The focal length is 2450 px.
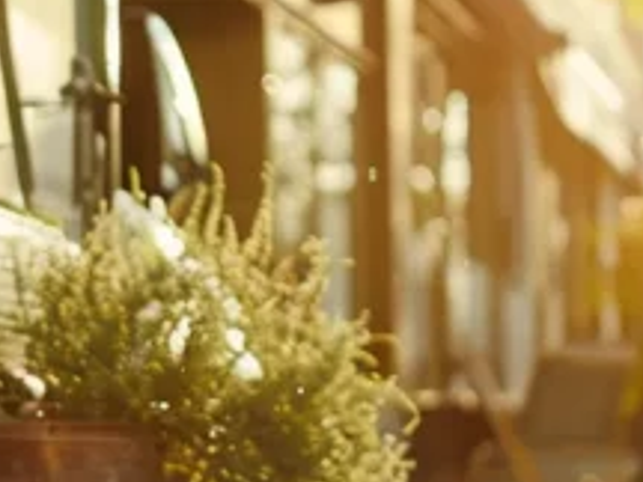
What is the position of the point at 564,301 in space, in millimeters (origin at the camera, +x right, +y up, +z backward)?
(2896, -739, -29839)

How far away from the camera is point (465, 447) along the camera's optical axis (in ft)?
57.8

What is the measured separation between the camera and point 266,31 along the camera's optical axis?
45.9 feet

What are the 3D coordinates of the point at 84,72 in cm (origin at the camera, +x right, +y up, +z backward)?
(-55, 39, -566)

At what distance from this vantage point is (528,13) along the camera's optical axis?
68.2 feet

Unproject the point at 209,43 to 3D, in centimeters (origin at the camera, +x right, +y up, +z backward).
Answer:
(-64, 113, -1400)

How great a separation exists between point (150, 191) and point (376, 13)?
10.3 metres

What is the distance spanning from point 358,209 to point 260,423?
1154 centimetres

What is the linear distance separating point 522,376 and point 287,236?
31.9ft

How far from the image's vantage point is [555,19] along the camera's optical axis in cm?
2177

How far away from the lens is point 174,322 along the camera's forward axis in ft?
15.2

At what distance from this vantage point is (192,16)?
1402 centimetres

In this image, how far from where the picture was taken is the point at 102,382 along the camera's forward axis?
4.58 metres

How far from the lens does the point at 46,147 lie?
5.35 meters

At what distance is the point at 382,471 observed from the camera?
4.86 metres
